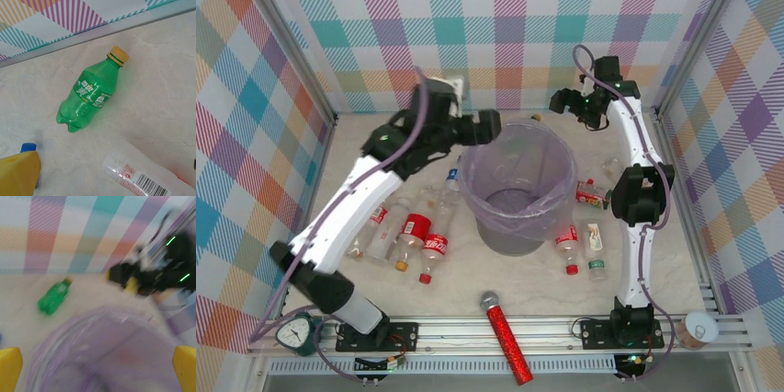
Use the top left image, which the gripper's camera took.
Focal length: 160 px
the green bottle seen at (92, 97) depth value	23 cm
the blue cap seen at (28, 147) lateral displacement relative to the gripper	19 cm to the left
left/right shift for the green bottle seen at (92, 97)	3 cm to the left
forward reach from the gripper tips to the blue cap seen at (28, 147)	20 cm
